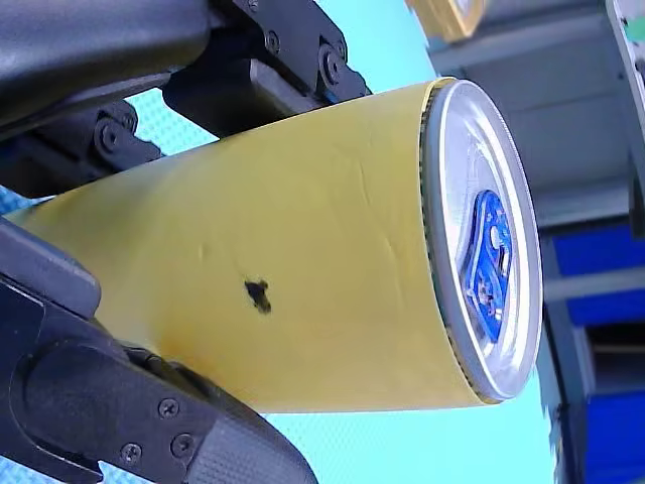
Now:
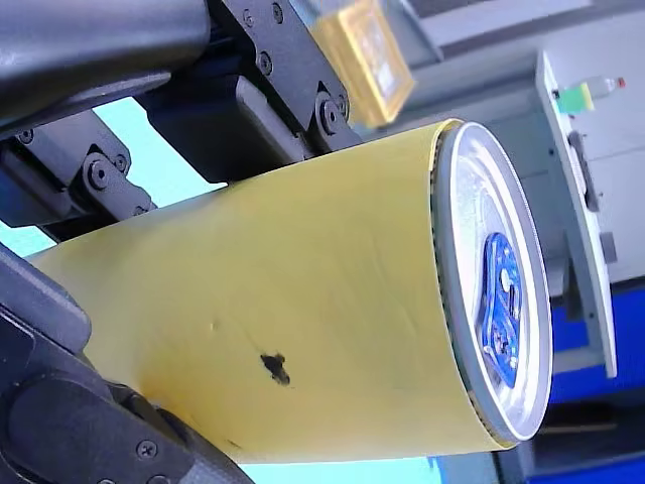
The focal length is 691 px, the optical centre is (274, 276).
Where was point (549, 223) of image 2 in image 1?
[615, 143]
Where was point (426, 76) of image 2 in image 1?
out of view
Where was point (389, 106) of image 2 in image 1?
[466, 21]
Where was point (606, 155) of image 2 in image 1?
out of view
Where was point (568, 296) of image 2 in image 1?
[634, 214]
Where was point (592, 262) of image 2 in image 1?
out of view
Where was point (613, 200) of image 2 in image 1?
out of view
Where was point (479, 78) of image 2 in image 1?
out of view
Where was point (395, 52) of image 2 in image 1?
out of view
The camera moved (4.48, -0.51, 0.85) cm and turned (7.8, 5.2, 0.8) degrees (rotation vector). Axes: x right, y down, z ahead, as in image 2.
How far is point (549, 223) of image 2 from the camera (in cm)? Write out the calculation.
Match in image 1: (615, 143)
Lens distortion: too large to triangulate
Estimated depth: about 238.2 cm
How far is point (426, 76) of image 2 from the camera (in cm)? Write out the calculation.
Match in image 1: out of view, so can't triangulate
Estimated depth: about 231.8 cm
